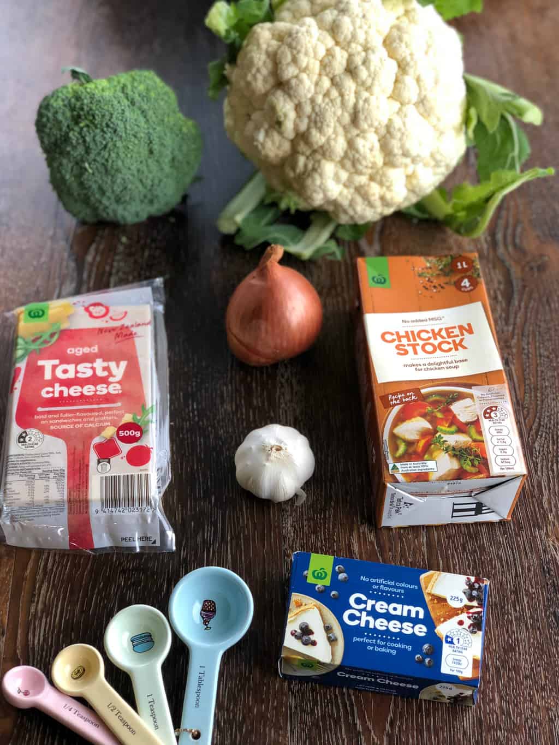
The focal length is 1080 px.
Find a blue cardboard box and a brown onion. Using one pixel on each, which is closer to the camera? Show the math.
Blue cardboard box: at (385, 629), depth ≈ 67.0 cm
Brown onion: at (273, 313), depth ≈ 77.8 cm
Compare the depths: 67.0 < 77.8
Closer: blue cardboard box
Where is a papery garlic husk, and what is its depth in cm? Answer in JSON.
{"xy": [275, 463], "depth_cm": 73.4}
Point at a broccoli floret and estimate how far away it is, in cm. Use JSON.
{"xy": [117, 146], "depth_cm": 83.1}
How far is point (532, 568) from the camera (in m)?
0.724
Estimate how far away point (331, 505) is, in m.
0.751
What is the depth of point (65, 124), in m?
0.827
